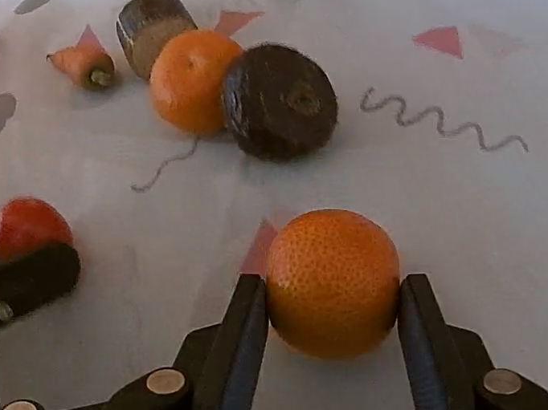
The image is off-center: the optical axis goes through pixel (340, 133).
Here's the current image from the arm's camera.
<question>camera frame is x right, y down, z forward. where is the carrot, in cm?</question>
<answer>-10.9, -4.0, 20.0</answer>
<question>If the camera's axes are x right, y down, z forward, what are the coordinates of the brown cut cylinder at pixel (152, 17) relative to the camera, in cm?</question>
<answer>-7.5, -5.8, 19.5</answer>
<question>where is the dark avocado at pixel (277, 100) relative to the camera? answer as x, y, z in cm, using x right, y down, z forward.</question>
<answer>-1.7, -1.8, 16.2</answer>
